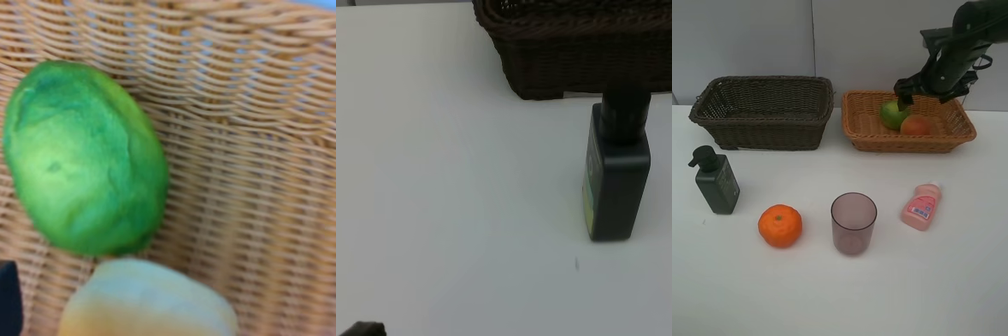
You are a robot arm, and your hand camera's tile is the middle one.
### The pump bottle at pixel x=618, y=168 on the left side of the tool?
No

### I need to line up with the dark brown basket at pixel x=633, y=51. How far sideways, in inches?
3.3 to the right

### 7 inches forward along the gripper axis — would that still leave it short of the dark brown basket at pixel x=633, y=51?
Yes

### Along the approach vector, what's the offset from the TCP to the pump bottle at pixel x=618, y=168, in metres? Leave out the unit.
0.153

